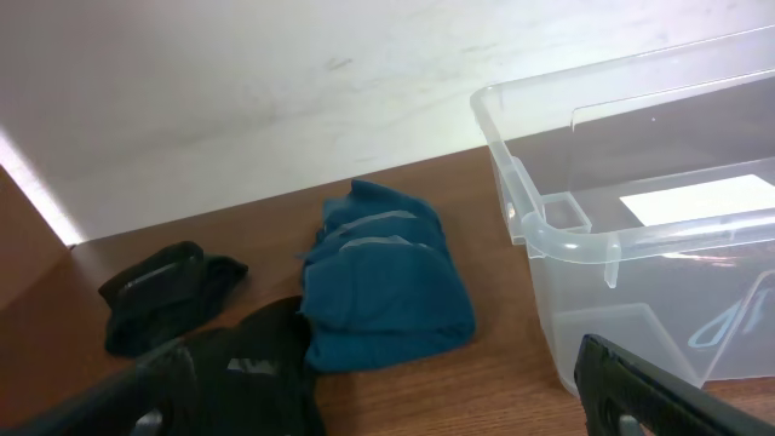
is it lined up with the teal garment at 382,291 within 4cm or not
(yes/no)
no

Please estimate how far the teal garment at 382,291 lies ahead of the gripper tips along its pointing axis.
6.1in

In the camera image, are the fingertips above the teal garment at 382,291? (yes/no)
no

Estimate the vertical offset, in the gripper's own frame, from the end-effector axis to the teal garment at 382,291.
3.8in down

